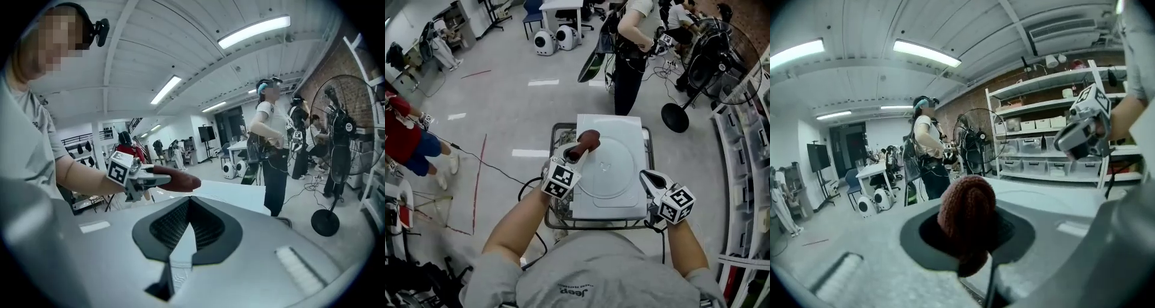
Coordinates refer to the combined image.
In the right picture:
The spot at pixel (905, 95): how much farther than the spot at pixel (912, 151) in meters?
Answer: 2.28 metres
Who's farther from the camera here, the spot at pixel (989, 171) or the spot at pixel (883, 166)?
Answer: the spot at pixel (989, 171)
distance from the spot at pixel (912, 151) to the spot at pixel (1002, 100) in meters?
Answer: 2.41 metres
How far does the spot at pixel (1002, 100) lie from the point of view of this shot in meters?
Answer: 2.22 metres
